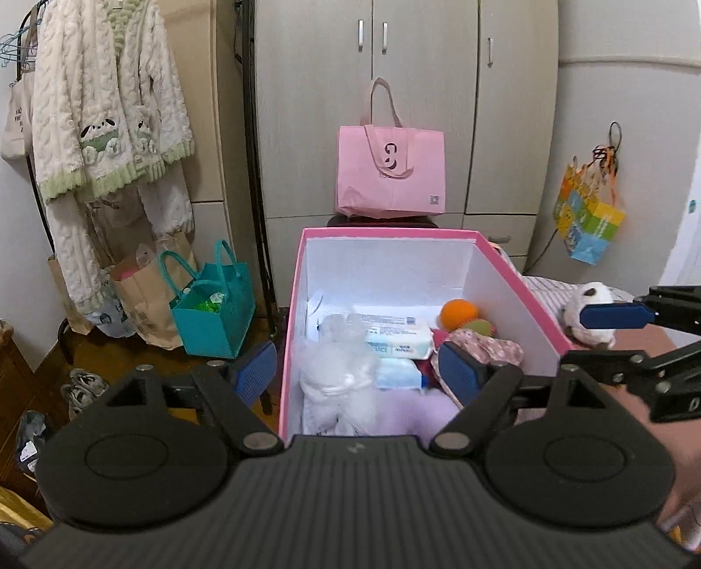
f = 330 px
Query: What is the distance between the camera and the spot at [182, 269]? Give it in centimeters. Roughly is fine. Leave out the unit.
Result: 103
Query: Need depth of the fleece robe at [105, 109] from the camera. Give it in centimeters. Roughly is fine. Leave out the unit.
Result: 57
Query: Would you say the floral cloth at [486, 350] or the pink tote bag at [389, 171] is farther from the camera?
Result: pink tote bag
Query: is the orange ball at [458, 314] more distant from the lens than the pink box at [504, 306]
Return a boolean.
Result: true
Query: Report the point-to-point distance between the pink tote bag at [389, 171] and the spot at [279, 265]. Give it in centimeters. Roughly is fine. Leave out the unit.
Result: 53
Query: How far is the wardrobe at [417, 88] away from the floral cloth at [486, 350]? Give it in centimeters. Roughly is fine. Leave out the unit.
Result: 91
Query: How long would a straight line from the orange ball at [458, 314] to the fleece robe at [105, 109] be? Give it in centimeters. Roughly is fine. Leave out the unit.
Result: 91
